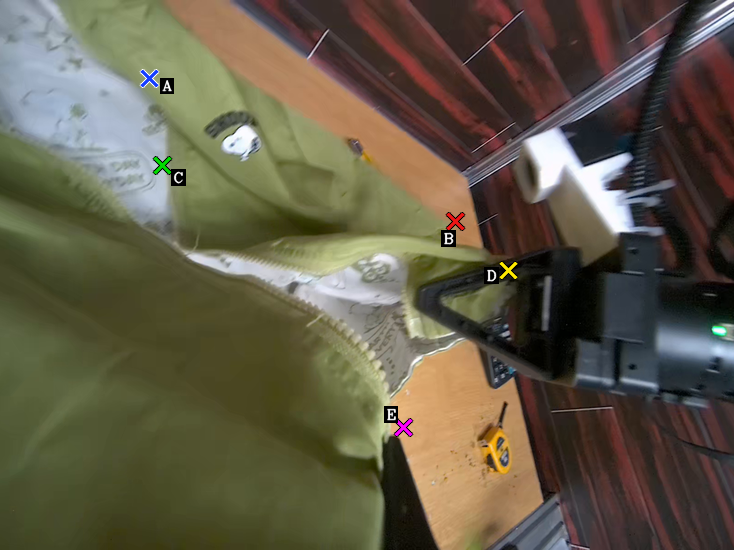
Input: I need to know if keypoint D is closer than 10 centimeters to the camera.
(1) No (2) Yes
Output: (1) No
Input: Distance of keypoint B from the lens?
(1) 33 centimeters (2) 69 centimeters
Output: (2) 69 centimeters
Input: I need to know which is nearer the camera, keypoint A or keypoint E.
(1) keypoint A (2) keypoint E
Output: (1) keypoint A
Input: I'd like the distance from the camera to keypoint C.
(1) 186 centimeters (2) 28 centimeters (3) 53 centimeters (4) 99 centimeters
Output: (2) 28 centimeters
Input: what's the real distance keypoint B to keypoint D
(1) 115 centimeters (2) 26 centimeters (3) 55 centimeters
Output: (3) 55 centimeters
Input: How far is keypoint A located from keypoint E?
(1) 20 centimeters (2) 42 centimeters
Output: (2) 42 centimeters
